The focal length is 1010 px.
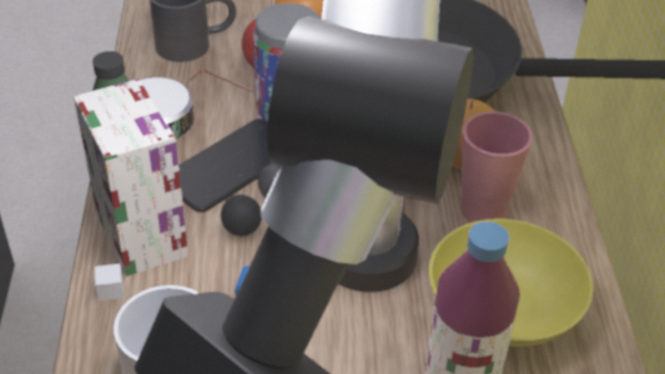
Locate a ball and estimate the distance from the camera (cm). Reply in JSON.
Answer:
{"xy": [241, 215], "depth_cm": 100.3}

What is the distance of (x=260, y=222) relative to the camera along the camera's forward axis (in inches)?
40.12

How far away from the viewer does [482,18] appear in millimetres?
1277

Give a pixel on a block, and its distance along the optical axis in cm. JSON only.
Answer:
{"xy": [109, 282], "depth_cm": 95.0}

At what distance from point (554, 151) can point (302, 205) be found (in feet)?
2.358

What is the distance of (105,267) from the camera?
3.163 feet

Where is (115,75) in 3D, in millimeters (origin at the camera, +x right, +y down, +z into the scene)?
(-211, -109, 981)

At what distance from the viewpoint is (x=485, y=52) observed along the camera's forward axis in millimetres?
1269

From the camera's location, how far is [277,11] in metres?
1.112

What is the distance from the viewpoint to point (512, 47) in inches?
48.30

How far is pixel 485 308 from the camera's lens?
77.3 cm

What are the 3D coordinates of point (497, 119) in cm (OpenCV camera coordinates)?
(16.7, -6.9, 102.3)

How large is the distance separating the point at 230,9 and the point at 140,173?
0.401 meters

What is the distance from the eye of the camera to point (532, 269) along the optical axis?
39.11 inches

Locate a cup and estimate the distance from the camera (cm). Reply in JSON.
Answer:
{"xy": [492, 170], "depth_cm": 98.7}

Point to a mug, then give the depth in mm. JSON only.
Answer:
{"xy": [187, 23], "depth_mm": 1214}

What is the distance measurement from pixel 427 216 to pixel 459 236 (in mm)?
81
